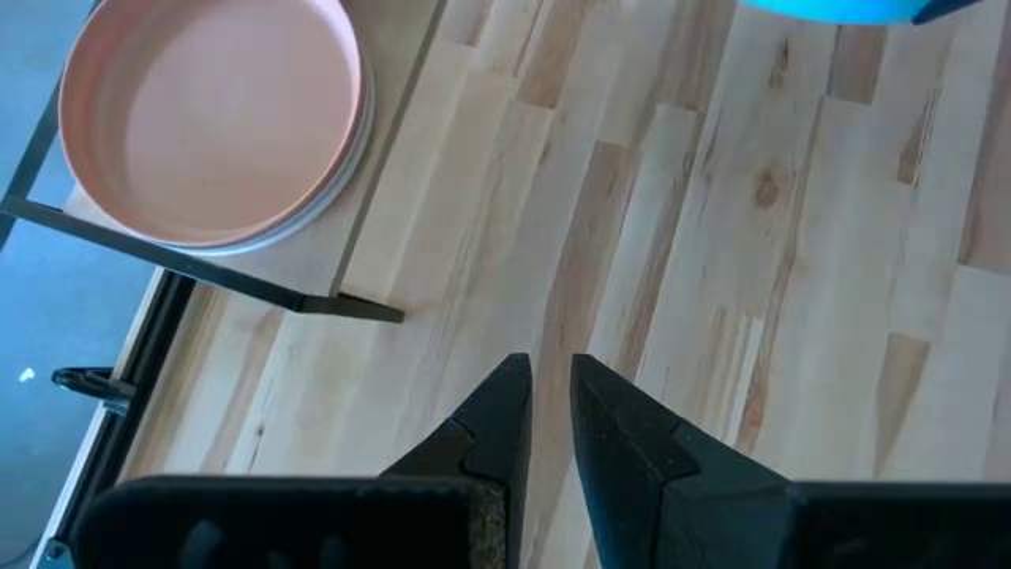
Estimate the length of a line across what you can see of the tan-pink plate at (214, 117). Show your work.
Actual size ≈ 18.5 cm
Opposite edges: (59, 128), (370, 128)
Size in the image = 370 - 59 = 311 px
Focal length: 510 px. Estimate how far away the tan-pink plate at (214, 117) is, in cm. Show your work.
Depth = focal length × actual size / size in the image = 510 × 18.5 / 311 = 30.3 cm
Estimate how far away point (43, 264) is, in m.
1.446
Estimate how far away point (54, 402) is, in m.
1.369
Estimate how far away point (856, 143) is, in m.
0.438
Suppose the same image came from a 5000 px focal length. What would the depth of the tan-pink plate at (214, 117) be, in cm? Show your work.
Depth = focal length × actual size / size in the image = 5000 × 18.5 / 311 = 297.4 cm
